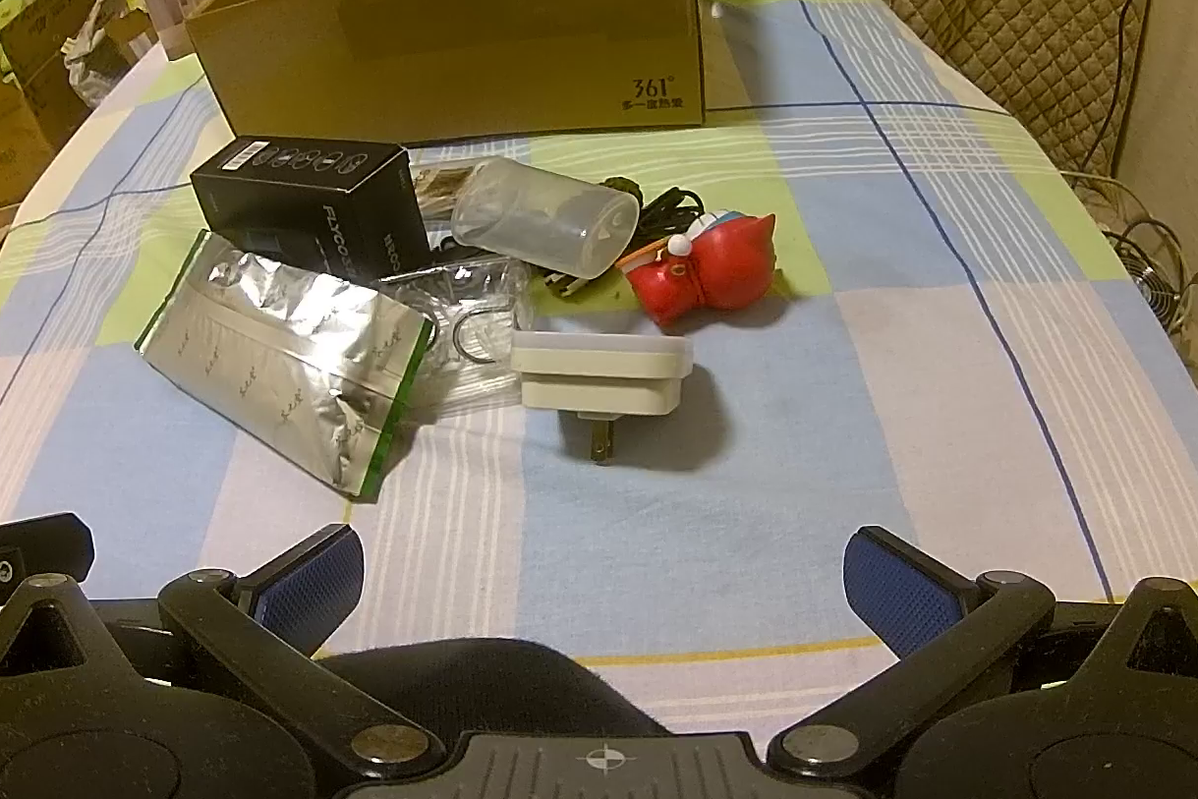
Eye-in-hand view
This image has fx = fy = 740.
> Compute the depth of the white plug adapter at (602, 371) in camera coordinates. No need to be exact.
It's 26 cm away.
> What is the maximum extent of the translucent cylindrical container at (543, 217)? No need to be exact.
It comes to about 8 cm.
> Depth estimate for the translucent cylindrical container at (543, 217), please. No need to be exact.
About 32 cm.
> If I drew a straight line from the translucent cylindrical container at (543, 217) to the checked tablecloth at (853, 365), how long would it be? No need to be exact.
Just about 15 cm.
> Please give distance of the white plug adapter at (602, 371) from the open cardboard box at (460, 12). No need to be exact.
Around 26 cm, point to point.
